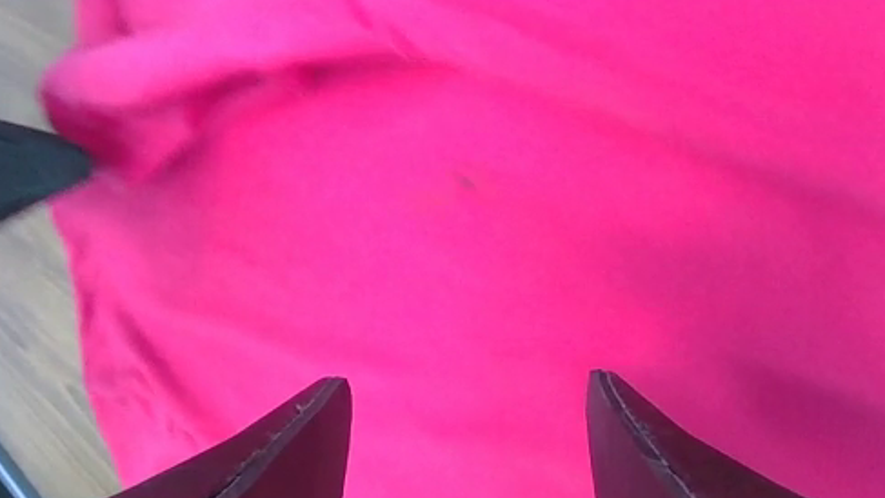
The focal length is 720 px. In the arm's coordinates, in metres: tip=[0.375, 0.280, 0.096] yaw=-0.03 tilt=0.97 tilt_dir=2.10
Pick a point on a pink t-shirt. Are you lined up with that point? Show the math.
Pink t-shirt: at (455, 133)
Where the gripper would land if it went straight down: (612, 347)
Gap right in the image ≈ -0.052 m
Gap up in the image ≈ 0.062 m
Image right, in the arm's axes = (cos(yaw), sin(yaw)) = (cos(-0.03), sin(-0.03)) = (1.000, -0.030)
Image up, in the arm's axes = (-sin(yaw), cos(yaw)) = (0.030, 1.000)
Move = gap right × image right + gap up × image up = -0.052 × (1.000, -0.030) + 0.062 × (0.030, 1.000) = (-0.050, 0.064) m
Goal = tip + move = (0.375, 0.280) + (-0.050, 0.064) = (0.325, 0.344) m
Length of the move = √((-0.050)² + 0.064²) = 0.081 m
Lined up (within 0.02 m)? 0.081 ≥ 0.02, so no
